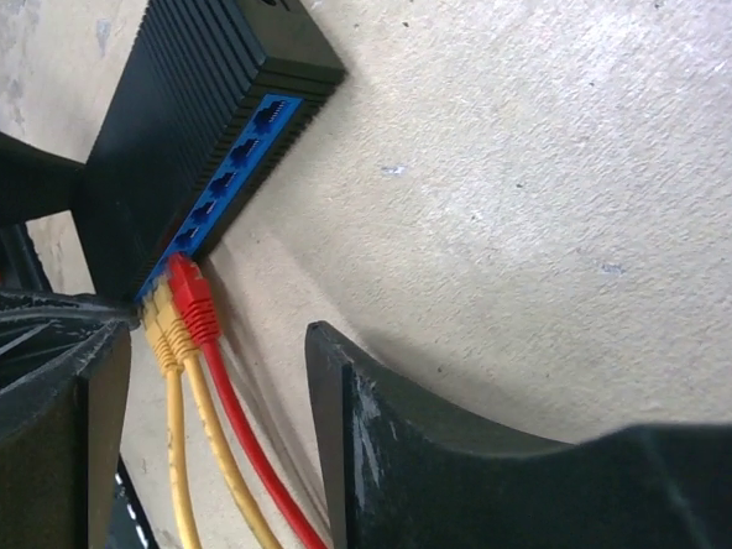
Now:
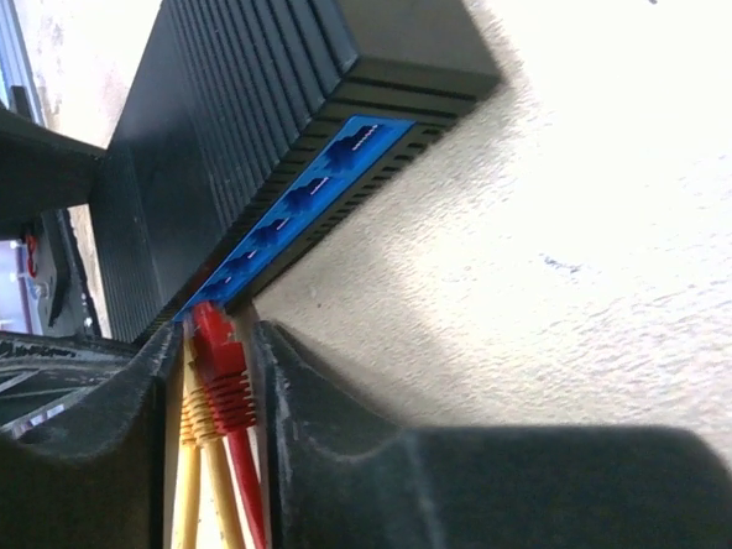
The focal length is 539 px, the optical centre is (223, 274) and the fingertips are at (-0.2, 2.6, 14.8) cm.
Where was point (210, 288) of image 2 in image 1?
[181, 238]
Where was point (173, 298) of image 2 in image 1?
[151, 253]
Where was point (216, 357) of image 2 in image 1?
[188, 291]
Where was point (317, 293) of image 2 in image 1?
[255, 234]
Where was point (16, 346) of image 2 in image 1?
[35, 299]
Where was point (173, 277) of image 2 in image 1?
[155, 233]
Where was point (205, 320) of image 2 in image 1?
[178, 266]
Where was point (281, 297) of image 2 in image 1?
[230, 245]
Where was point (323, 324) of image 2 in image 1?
[262, 254]
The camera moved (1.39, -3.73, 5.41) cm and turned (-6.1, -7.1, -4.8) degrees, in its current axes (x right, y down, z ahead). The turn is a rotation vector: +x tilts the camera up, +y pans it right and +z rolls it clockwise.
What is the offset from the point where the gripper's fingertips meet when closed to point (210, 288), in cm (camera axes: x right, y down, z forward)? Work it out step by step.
Same point in image 1: (181, 238)
Lens distortion: small
Without the rotation = (181, 238) rotated by (6.1, 7.1, 4.8) degrees = (253, 179)
Parallax in y = 179 - 288 = -109 px
Pixels from centre = 179 - 274 = -95 px
Depth = (focal length * move down - pixels from centre * move ahead) / parallax = (539 * (-3.73) - (-95) * 5.41) / (-109) = (-2010.47 - (-513.95)) / (-109) = -1496.52 / (-109) = 13.7 cm
Right of the camera = (x - centre x) * depth / focal length = (210 - 223) * 13.7 / 539 = -0.3 cm
Down from the camera = (y - centre y) * depth / focal length = (288 - 274) * 13.7 / 539 = 0.4 cm
Offset = (right, down, depth) - fingertips = (-0.3, 0.4, 13.7) - (-0.2, 2.6, 14.8) = (-0.1, -2.2, -1.1) cm
Between the fingers? no
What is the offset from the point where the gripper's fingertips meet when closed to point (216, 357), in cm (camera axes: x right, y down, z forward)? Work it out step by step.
Same point in image 1: (188, 291)
Lens distortion: small
Without the rotation = (188, 291) rotated by (6.1, 7.1, 4.8) degrees = (256, 233)
Parallax in y = 233 - 357 = -124 px
Pixels from centre = 233 - 274 = -41 px
Depth = (focal length * move down - pixels from centre * move ahead) / parallax = (539 * (-3.73) - (-41) * 5.41) / (-124) = (-2010.47 - (-221.81)) / (-124) = -1788.66 / (-124) = 14.4 cm
Right of the camera = (x - centre x) * depth / focal length = (216 - 223) * 14.4 / 539 = -0.2 cm
Down from the camera = (y - centre y) * depth / focal length = (357 - 274) * 14.4 / 539 = 2.2 cm
Offset = (right, down, depth) - fingertips = (-0.2, 2.2, 14.4) - (-0.2, 2.6, 14.8) = (0.0, -0.4, -0.4) cm
Between the fingers? yes
